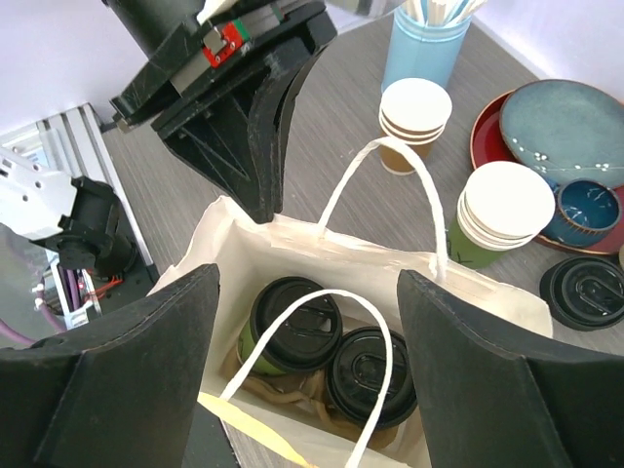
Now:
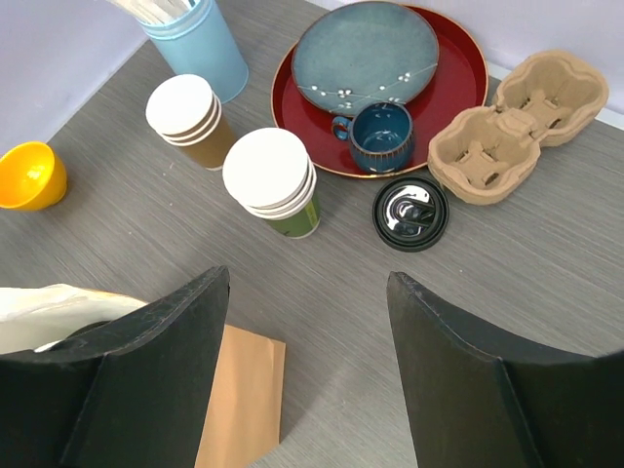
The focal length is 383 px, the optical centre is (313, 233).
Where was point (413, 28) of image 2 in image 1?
[621, 126]
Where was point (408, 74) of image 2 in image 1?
[606, 165]
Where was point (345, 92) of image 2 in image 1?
[541, 156]
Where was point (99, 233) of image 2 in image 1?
hidden
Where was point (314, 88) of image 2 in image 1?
[514, 140]
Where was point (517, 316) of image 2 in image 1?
out of view
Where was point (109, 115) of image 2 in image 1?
hidden
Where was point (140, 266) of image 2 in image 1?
hidden
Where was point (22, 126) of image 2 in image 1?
hidden
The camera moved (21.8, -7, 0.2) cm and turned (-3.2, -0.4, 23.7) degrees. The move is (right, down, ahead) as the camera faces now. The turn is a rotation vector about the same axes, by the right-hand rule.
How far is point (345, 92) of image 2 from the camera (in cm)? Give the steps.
Match in image 1: (541, 156)
Lens distortion: small
Corrected for the turn = (541, 156) rotated by (3.2, 0.4, -23.7) degrees = (493, 45)
Shift in x = 493 − 345 = 148 px
Pixels from centre = 493 − 313 = 180 px
Depth = (focal length × move right − pixels from centre × move ahead) ÷ shift = (383 × 21.8 − 180 × 0.2) ÷ 148 = (8349.4 − 36) ÷ 148 = 8313.4 ÷ 148 = 56.2 cm
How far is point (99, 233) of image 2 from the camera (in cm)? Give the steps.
Match in image 1: hidden, so can't triangulate
Estimated depth ≈ 56.9 cm
